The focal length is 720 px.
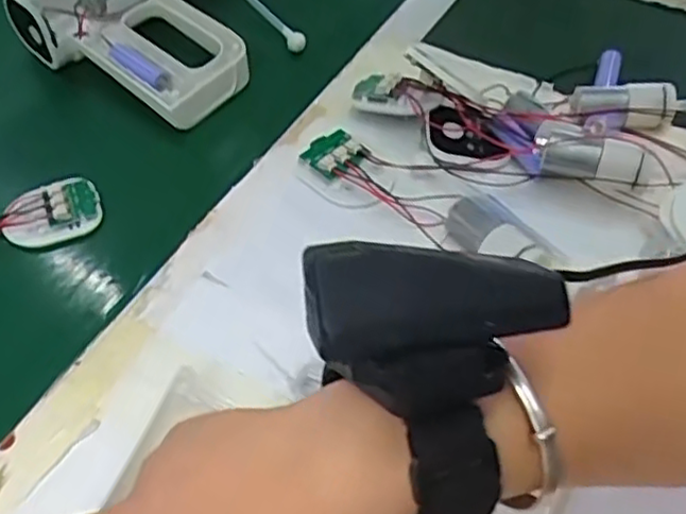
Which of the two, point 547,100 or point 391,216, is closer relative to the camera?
point 391,216

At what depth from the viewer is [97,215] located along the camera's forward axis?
0.444 metres

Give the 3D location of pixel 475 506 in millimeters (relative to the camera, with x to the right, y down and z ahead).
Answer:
(37, 71, 205)

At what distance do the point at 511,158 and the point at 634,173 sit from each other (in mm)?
69

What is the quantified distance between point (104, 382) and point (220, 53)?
0.884ft

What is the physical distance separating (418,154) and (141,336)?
0.622ft

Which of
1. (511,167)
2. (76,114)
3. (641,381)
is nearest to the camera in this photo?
(641,381)

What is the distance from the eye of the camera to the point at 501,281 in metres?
0.199

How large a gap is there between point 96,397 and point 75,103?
329mm

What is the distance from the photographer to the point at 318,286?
19.3 cm

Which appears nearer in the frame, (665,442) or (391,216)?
(665,442)

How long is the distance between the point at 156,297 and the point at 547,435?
0.779 ft

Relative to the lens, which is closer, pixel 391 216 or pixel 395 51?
pixel 391 216

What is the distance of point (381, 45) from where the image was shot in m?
0.525

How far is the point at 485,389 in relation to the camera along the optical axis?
19.7 cm

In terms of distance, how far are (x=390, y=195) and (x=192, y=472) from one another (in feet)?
0.740

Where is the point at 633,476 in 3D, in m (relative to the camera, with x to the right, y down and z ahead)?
(0.098, 0.074, 0.245)

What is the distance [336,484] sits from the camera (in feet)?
0.675

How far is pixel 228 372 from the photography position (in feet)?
1.154

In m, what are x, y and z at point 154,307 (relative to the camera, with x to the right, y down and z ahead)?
(-0.099, 0.026, 0.379)

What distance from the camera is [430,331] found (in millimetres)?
189

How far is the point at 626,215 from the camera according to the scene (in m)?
0.402

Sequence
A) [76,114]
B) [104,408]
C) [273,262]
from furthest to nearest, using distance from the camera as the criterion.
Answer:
1. [76,114]
2. [273,262]
3. [104,408]
